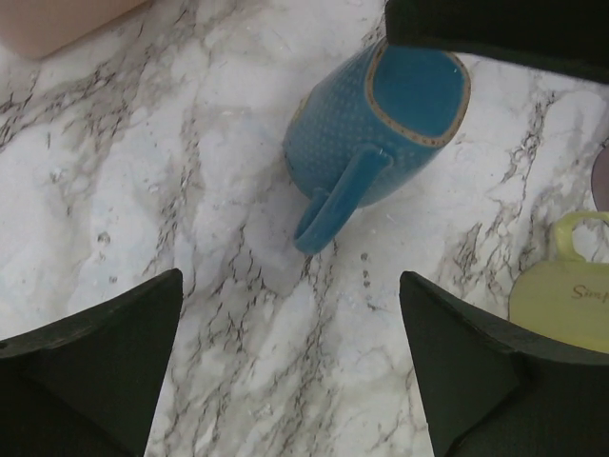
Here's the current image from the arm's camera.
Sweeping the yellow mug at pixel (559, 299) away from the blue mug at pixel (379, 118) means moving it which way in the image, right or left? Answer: right
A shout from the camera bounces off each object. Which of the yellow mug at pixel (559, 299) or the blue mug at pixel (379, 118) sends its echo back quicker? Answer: the blue mug
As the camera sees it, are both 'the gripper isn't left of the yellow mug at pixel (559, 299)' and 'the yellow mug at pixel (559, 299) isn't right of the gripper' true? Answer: no
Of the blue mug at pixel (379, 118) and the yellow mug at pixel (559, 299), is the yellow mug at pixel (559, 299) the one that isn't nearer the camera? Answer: yes
